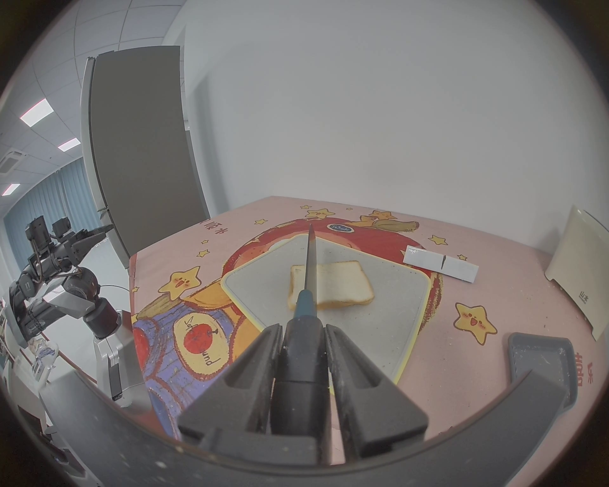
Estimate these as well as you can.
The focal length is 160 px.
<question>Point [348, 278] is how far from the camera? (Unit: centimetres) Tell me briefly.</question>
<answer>The camera sees point [348, 278] at a depth of 20.7 centimetres.</answer>
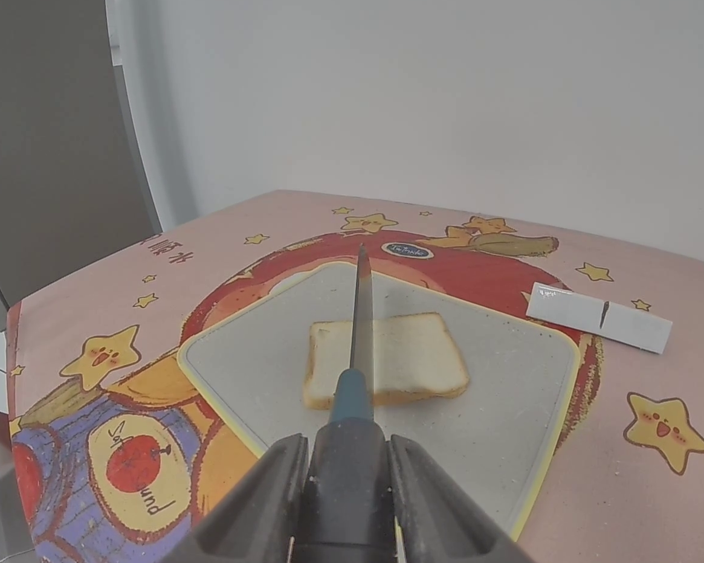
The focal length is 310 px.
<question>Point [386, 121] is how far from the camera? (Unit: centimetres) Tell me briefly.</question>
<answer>The camera sees point [386, 121] at a depth of 49.4 centimetres.</answer>
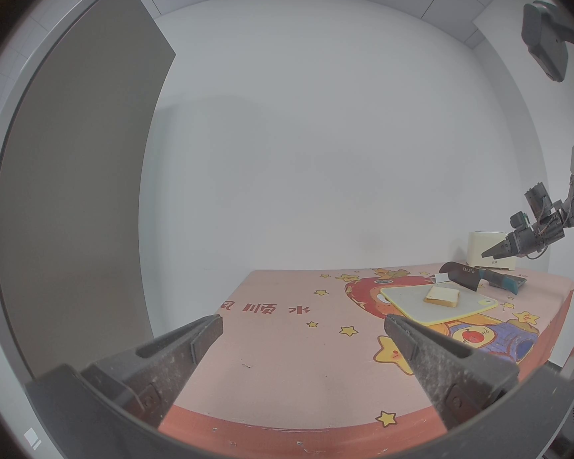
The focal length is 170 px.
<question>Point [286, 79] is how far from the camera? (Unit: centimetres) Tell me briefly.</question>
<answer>The camera sees point [286, 79] at a depth of 66.7 centimetres.</answer>
